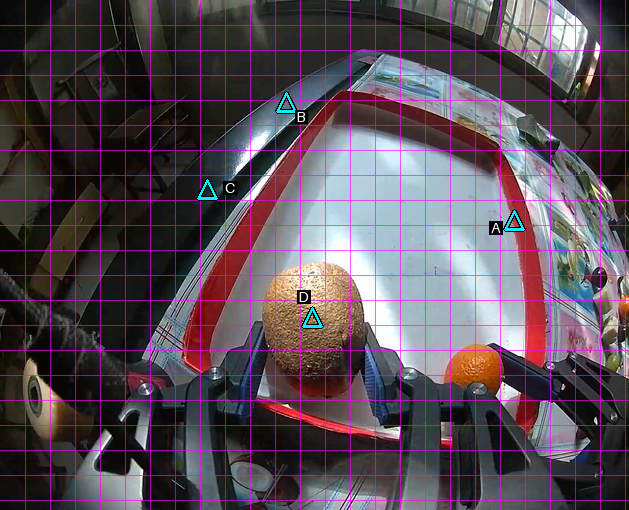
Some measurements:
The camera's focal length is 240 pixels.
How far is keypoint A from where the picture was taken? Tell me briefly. Roughly 16.1 centimeters.
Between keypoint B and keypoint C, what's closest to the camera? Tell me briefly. Should be keypoint C.
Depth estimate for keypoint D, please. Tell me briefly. I'd estimate 9.3 centimeters.
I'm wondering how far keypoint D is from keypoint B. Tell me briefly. 28.2 centimeters
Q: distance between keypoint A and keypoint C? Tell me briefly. They're about 27.5 centimeters apart.
